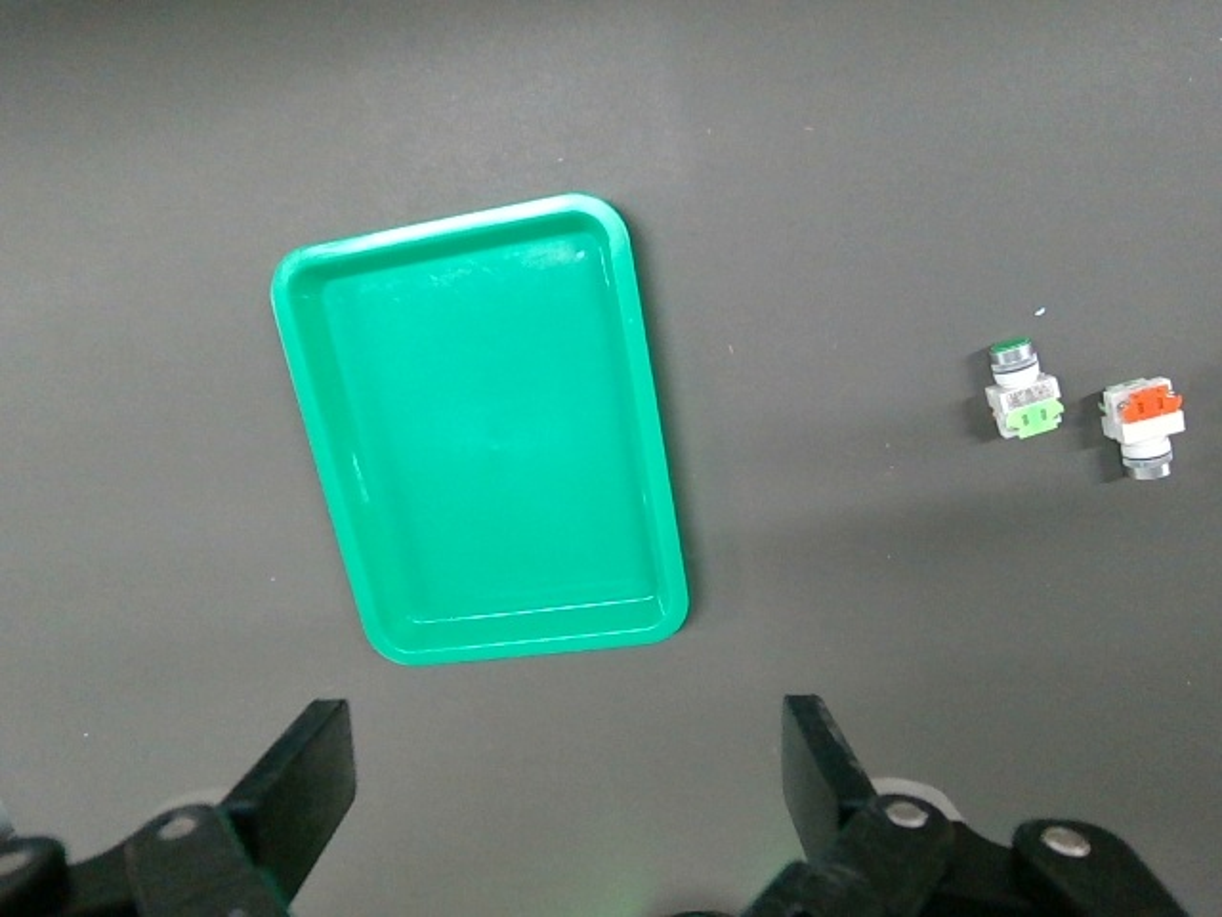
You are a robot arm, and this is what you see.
I'd like the distance from the camera to the green button. In centimeters, please. About 48.3 centimeters
How wide does the tray measure? In centimeters, please. About 26.3 centimeters
What is the distance between the tray located at (487, 440) and the green button located at (1022, 398), measured point to point? In centimeters, please. About 37.6 centimeters
depth of the tray
In centimeters, please. About 56.7 centimeters
